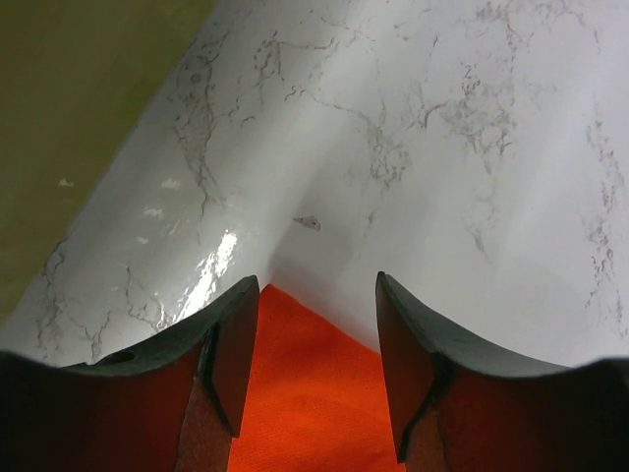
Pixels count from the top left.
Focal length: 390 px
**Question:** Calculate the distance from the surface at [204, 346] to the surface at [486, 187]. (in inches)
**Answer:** 5.5

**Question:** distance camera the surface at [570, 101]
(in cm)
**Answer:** 16.8

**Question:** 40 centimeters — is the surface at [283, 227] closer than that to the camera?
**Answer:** yes

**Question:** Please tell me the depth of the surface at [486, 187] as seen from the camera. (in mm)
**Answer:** 170

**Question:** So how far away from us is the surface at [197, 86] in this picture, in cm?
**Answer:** 16.3

